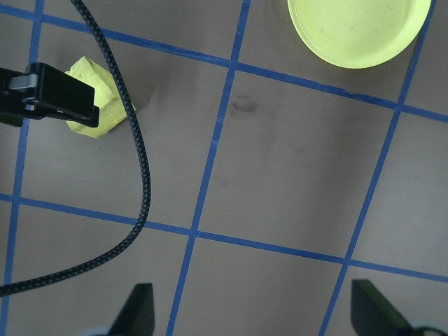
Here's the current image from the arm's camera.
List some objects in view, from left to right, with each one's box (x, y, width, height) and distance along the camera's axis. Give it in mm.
- yellow-green paper block: [66, 57, 60, 82], 364 mm
- light green plate: [288, 0, 142, 69], 416 mm

